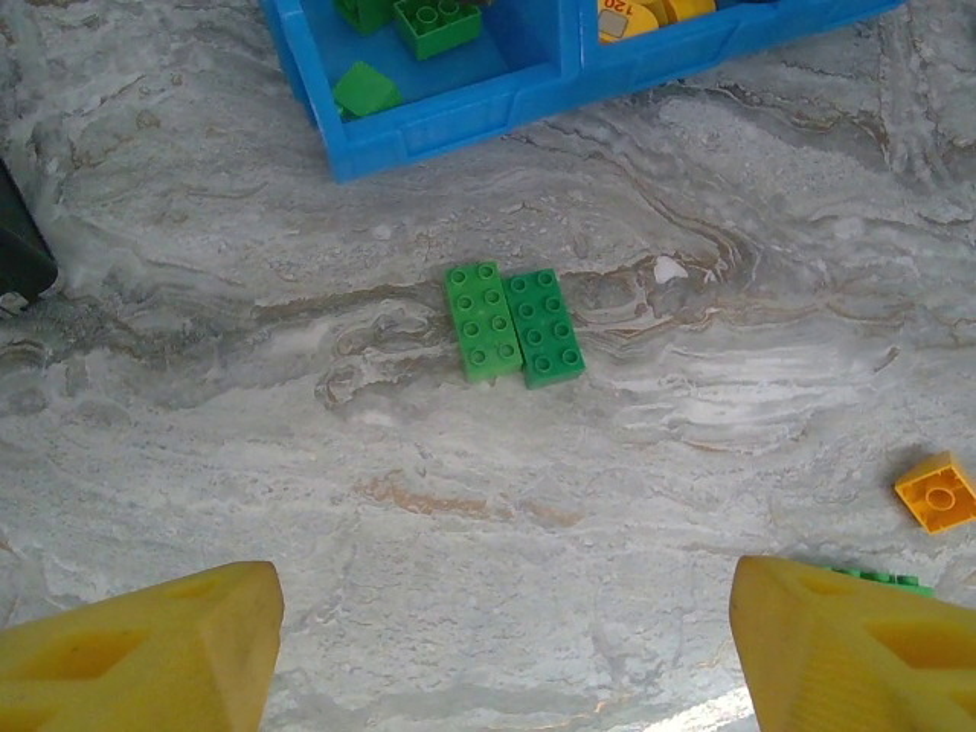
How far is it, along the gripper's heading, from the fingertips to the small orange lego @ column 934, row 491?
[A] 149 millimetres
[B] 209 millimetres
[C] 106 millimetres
B
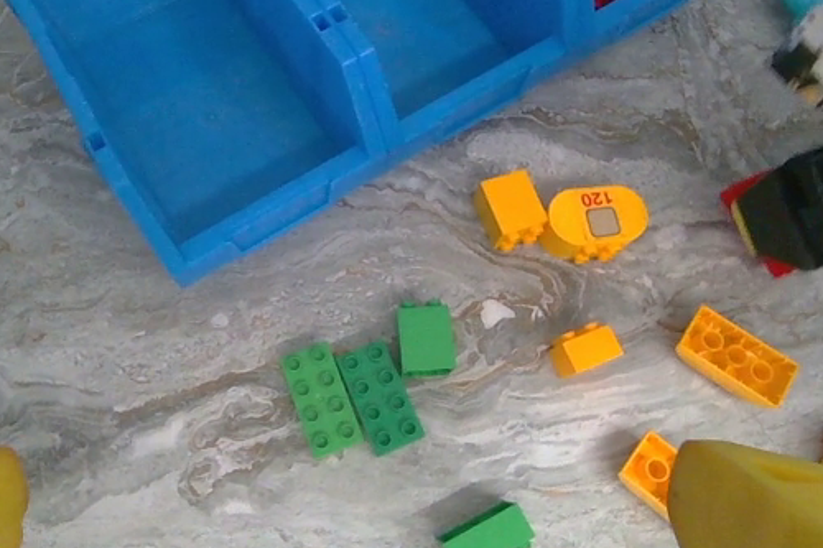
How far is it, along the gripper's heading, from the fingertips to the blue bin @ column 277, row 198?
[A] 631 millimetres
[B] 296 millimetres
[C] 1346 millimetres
B
